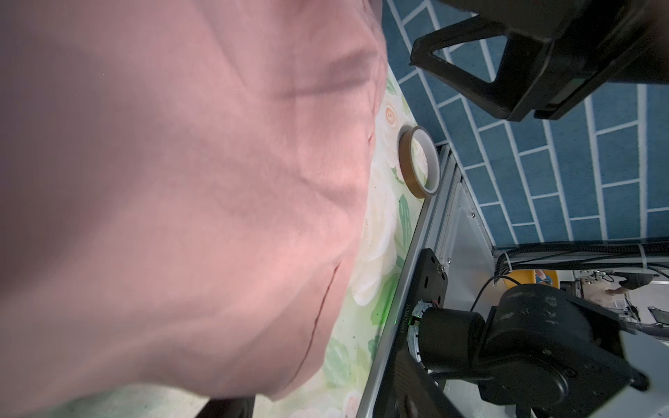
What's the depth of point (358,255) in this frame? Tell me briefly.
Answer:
Estimated at 22.8 cm.
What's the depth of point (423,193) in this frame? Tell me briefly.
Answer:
Estimated at 32.0 cm.
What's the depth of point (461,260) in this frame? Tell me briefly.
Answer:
Estimated at 41.4 cm.
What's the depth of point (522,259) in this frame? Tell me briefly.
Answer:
Estimated at 53.4 cm.
